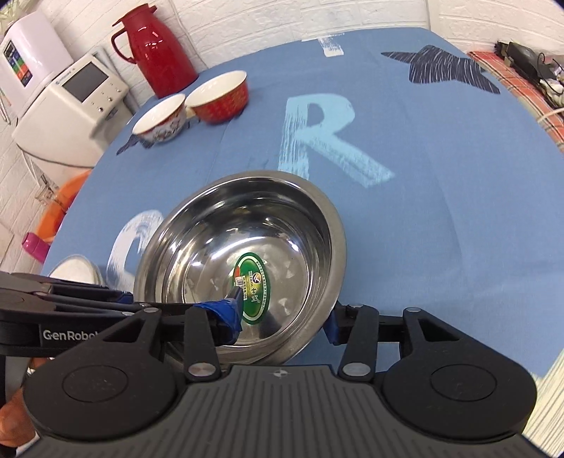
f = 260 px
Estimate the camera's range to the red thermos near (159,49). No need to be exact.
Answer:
21 inches
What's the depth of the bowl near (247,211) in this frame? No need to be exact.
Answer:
7 inches
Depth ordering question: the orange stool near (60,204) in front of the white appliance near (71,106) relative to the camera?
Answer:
no
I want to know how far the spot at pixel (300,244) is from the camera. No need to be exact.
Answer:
6 inches
